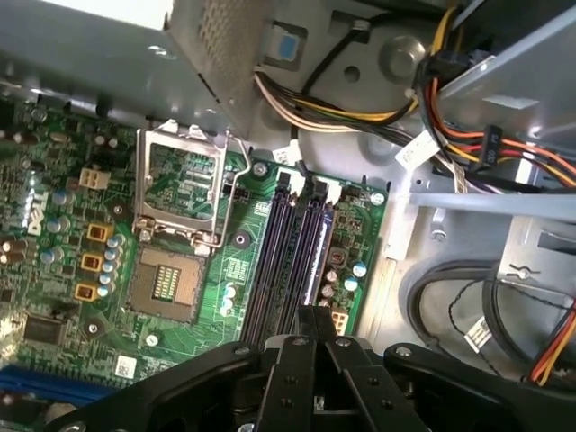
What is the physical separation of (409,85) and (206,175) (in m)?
0.136

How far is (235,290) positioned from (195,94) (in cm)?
12.3

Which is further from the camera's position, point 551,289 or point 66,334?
point 66,334

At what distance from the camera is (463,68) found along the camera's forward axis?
0.484 ft

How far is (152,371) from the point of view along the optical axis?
0.219m

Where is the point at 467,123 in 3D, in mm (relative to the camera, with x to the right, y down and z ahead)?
(99, -53, 195)

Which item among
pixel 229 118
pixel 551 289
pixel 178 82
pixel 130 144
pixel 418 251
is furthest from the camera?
pixel 418 251

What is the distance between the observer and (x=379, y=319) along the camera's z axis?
23.4 cm

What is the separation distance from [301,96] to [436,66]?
74 mm

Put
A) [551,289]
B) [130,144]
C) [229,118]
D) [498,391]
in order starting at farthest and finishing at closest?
1. [130,144]
2. [551,289]
3. [229,118]
4. [498,391]

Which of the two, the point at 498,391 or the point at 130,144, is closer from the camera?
the point at 498,391

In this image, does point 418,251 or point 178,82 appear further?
point 418,251

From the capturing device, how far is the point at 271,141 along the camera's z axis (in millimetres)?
219

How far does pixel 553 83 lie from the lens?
0.424 ft

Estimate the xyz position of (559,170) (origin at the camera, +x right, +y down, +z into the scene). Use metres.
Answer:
(0.150, -0.028, 0.195)

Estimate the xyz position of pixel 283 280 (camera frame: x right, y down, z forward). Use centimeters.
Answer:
(-0.3, 3.5, 21.0)

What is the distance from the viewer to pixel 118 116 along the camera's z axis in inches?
8.28

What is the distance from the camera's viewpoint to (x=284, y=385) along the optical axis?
8.8cm

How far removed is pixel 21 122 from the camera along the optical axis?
0.664ft

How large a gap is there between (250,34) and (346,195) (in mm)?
102

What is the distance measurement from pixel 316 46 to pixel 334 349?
178 mm

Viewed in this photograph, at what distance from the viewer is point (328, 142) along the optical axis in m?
0.219

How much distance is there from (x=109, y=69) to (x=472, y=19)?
15.1cm
